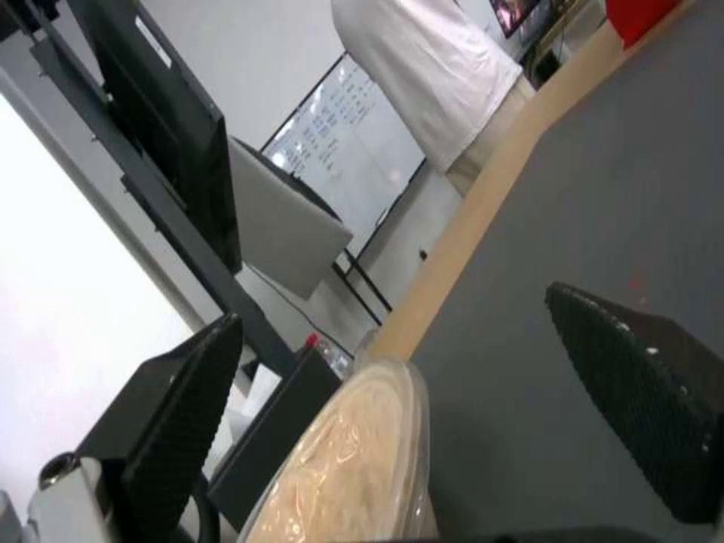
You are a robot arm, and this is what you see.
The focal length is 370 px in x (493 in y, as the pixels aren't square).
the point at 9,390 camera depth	21.7 inches
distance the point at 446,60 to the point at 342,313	76.2 inches
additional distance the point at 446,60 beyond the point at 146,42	16.8 inches
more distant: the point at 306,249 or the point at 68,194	the point at 306,249
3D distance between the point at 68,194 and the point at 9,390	9.5 inches
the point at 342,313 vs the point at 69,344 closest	the point at 69,344
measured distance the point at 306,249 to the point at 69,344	52.5 inches
